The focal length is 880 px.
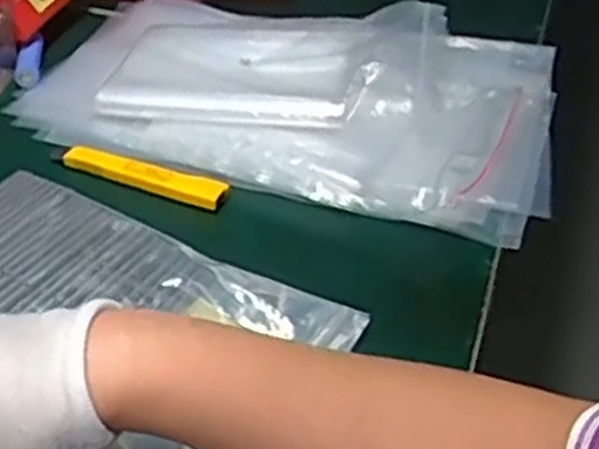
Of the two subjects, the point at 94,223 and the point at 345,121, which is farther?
the point at 345,121

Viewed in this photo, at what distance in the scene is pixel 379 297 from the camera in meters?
0.56

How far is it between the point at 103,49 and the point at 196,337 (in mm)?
429

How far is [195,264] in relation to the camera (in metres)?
0.48

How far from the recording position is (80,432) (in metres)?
0.32

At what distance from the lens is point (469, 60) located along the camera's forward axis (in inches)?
26.87

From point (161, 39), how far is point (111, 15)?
118mm

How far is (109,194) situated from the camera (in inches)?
22.54

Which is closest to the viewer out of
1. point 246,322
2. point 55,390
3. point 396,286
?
point 55,390

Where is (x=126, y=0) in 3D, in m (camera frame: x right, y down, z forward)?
(-0.155, -0.199, 0.784)

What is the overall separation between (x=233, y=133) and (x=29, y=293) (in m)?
0.20

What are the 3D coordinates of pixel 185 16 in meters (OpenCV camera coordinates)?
(-0.095, -0.170, 0.730)

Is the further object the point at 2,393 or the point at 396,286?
the point at 396,286

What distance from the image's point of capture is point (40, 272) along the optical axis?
0.47 metres

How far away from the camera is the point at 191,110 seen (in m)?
0.61

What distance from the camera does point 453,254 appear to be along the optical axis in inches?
21.70

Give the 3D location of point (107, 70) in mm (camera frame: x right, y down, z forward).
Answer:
(-144, -115, 652)

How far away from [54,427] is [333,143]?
1.059ft

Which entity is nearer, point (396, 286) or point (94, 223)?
point (94, 223)

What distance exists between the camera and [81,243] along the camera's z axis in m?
0.49

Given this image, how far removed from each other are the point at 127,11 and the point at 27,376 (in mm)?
529

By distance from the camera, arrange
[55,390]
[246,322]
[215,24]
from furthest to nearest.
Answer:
1. [215,24]
2. [246,322]
3. [55,390]
